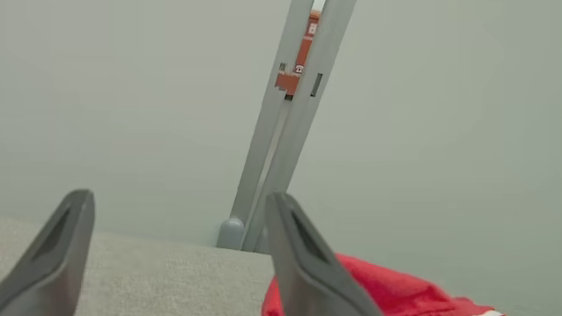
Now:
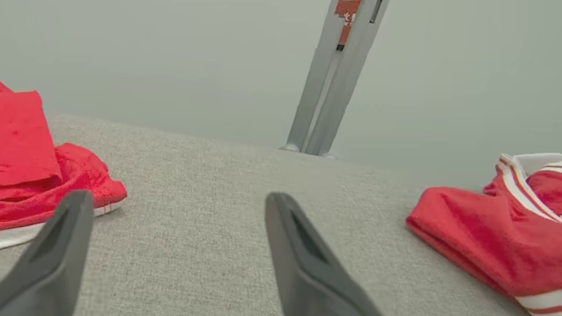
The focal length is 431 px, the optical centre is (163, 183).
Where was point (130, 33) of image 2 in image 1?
[54, 103]
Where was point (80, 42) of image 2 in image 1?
out of view
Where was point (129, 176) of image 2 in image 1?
out of view
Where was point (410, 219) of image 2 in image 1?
out of view
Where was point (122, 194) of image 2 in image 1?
out of view
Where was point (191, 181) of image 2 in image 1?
out of view
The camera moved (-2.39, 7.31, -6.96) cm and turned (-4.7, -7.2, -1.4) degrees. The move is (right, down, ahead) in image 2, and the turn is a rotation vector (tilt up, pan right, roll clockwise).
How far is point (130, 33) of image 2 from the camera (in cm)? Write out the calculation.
Same point in image 1: (54, 103)
Lens distortion: small
With the camera's turn undone = (54, 103) rotated by (4.7, 7.2, 1.4) degrees = (111, 66)
Shift in y = 66 - 33 = 33 px
Pixels from centre = 66 - 183 = -117 px
Depth = (focal length × move down - pixels from centre × move ahead) / shift = (431 × 7.31 - (-117) × (-6.96)) / 33 = (3150.61 - 814.32) / 33 = 2336.29 / 33 = 70.8 cm
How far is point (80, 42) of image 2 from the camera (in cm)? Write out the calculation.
Same point in image 1: out of view, so can't triangulate
Estimated depth ≈ 71.2 cm
